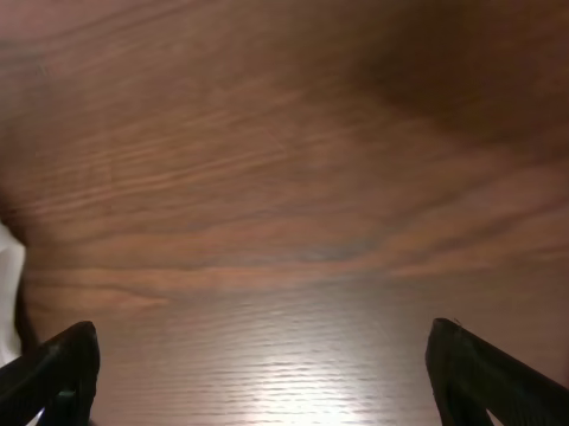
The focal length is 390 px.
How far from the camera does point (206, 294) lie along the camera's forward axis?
25.2cm

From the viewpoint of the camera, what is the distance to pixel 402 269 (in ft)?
0.726

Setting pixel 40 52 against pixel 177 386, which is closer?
pixel 177 386

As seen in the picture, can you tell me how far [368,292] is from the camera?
0.742 ft

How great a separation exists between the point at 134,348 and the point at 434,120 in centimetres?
24.5

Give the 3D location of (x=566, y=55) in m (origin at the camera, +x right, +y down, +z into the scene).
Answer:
(0.142, -0.080, 0.202)

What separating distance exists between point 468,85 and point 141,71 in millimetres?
209

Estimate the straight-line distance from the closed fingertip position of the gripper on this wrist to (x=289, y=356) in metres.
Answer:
0.153

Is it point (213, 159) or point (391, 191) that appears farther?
point (213, 159)

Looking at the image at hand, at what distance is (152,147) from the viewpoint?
0.262 meters

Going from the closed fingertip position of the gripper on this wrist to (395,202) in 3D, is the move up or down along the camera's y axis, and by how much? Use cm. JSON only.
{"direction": "up", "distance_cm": 4.0}

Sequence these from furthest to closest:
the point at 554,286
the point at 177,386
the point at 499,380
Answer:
the point at 177,386
the point at 554,286
the point at 499,380

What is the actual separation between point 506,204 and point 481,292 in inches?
1.92

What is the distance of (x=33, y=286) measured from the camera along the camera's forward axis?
0.289m

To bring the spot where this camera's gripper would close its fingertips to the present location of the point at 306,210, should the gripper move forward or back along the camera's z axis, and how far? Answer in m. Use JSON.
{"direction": "forward", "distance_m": 0.140}

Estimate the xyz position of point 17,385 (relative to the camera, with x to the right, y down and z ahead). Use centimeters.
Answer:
(-4.6, 2.9, 6.2)

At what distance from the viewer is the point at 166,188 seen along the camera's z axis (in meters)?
0.259

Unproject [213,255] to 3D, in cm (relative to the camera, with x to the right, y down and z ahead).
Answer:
(-4.7, 2.8, 25.1)

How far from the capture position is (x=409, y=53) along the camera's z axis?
0.724ft

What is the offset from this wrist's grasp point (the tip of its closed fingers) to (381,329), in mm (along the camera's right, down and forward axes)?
(61, 32, 129)

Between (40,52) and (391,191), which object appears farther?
(40,52)

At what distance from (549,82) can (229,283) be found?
8.24 inches

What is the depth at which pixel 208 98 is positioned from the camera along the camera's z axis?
0.825 feet

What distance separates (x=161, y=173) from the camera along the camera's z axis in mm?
260

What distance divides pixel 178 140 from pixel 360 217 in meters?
0.131

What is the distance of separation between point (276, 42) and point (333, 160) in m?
0.083

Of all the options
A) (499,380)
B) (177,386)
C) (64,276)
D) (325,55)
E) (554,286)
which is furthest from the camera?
(64,276)
